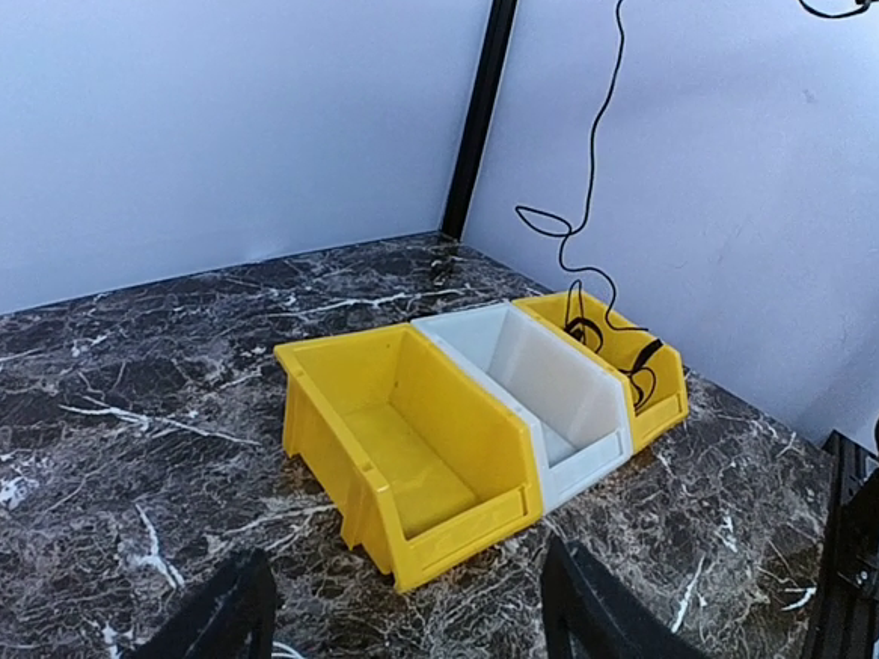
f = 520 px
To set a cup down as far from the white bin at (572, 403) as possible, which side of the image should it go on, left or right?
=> left
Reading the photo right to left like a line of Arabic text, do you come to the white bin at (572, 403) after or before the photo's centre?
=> before
